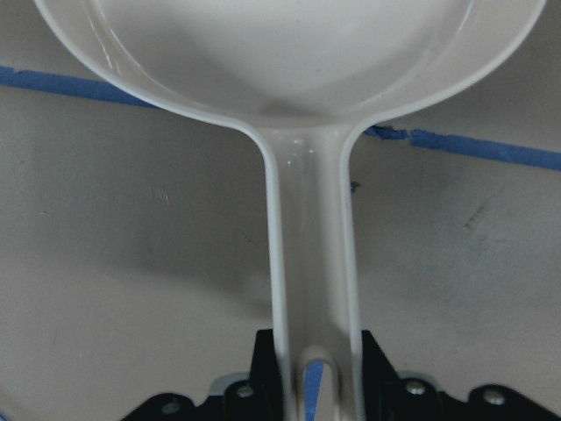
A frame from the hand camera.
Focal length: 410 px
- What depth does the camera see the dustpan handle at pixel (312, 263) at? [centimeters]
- approximately 14.8 centimeters
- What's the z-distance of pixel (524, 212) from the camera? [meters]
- approximately 0.231 meters
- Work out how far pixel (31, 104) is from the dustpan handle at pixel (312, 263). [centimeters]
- approximately 17.8 centimeters
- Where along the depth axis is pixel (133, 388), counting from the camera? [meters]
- approximately 0.238 meters
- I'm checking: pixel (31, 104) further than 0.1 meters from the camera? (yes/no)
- yes
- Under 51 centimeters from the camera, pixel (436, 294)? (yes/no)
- yes
